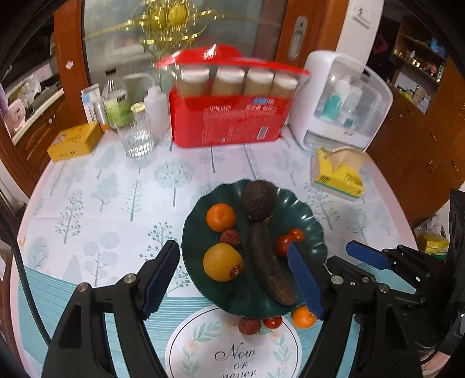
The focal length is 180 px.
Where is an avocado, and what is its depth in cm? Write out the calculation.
Pixel: (259, 198)
Endpoints: (258, 180), (259, 221)
Size in pixels = sqrt((259 - 258)**2 + (221 - 180)**2) = 41 px
Physical size ~ 6.8 cm
Depth = focal length * physical size / size in pixels = 180 * 6.8 / 41 = 29.9 cm
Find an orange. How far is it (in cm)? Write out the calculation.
Pixel: (220, 215)
Endpoints: (207, 223), (234, 211)
Size in pixels = sqrt((234 - 207)**2 + (223 - 211)**2) = 30 px
Physical size ~ 4.7 cm
Depth = focal length * physical size / size in pixels = 180 * 4.7 / 30 = 28.2 cm
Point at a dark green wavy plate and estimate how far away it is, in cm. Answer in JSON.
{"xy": [243, 297], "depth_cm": 23.1}
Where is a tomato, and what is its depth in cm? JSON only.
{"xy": [272, 323], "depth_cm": 20.1}
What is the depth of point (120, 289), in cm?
6.6
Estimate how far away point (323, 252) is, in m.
0.270
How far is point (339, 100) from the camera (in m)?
0.398
